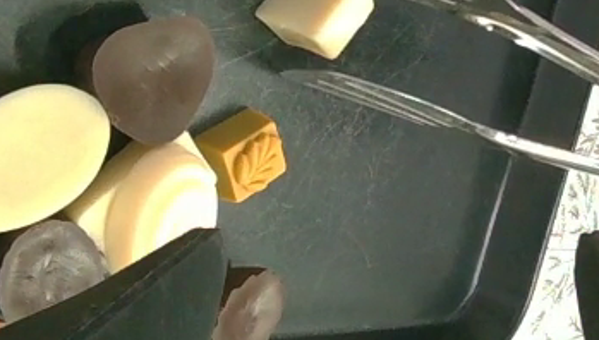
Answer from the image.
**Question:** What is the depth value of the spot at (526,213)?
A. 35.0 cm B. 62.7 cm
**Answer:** A

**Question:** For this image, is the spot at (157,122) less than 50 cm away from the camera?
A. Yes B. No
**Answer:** A

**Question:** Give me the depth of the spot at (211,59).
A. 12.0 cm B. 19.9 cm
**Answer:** B

